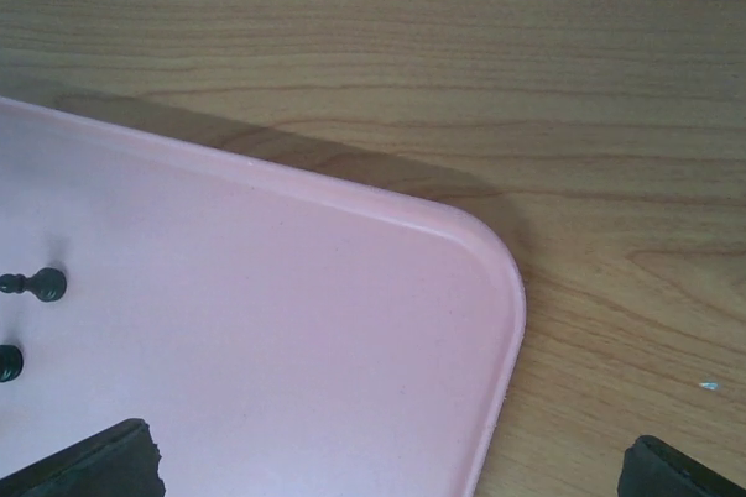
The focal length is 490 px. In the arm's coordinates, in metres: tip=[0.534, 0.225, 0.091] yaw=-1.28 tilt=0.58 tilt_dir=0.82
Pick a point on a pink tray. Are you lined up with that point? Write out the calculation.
Pink tray: pixel (308, 331)
Going straight down, the gripper lands at: (461, 394)
Gap right in the picture ≈ -0.058 m
Gap up in the picture ≈ 0.019 m
Picture right, in the arm's axes = (cos(yaw), sin(yaw)) = (cos(-1.28), sin(-1.28)) = (0.287, -0.958)
Picture up, in the arm's axes = (-sin(yaw), cos(yaw)) = (0.958, 0.287)
Move = gap right × picture right + gap up × picture up = -0.058 × (0.287, -0.958) + 0.019 × (0.958, 0.287) = (0.002, 0.061) m
Target = tip + move = (0.534, 0.225) + (0.002, 0.061) = (0.536, 0.286) m
Distance to move = √(0.002² + 0.061²) = 0.061 m
Lined up (within 0.02 m)? 0.061 ≥ 0.02, so no
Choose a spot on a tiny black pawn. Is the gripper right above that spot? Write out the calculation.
Tiny black pawn: pixel (6, 356)
Going straight down, the gripper lands at: (461, 394)
Gap right in the picture ≈ -0.211 m
Gap up in the picture ≈ 0.005 m
Picture right, in the arm's axes = (cos(yaw), sin(yaw)) = (cos(-1.28), sin(-1.28)) = (0.287, -0.958)
Picture up, in the arm's axes = (-sin(yaw), cos(yaw)) = (0.958, 0.287)
Move = gap right × picture right + gap up × picture up = -0.211 × (0.287, -0.958) + 0.005 × (0.958, 0.287) = (-0.056, 0.204) m
Target = tip + move = (0.534, 0.225) + (-0.056, 0.204) = (0.478, 0.429) m
Distance to move = √((-0.056)² + 0.204²) = 0.212 m
Lined up (within 0.02 m)? 0.212 ≥ 0.02, so no
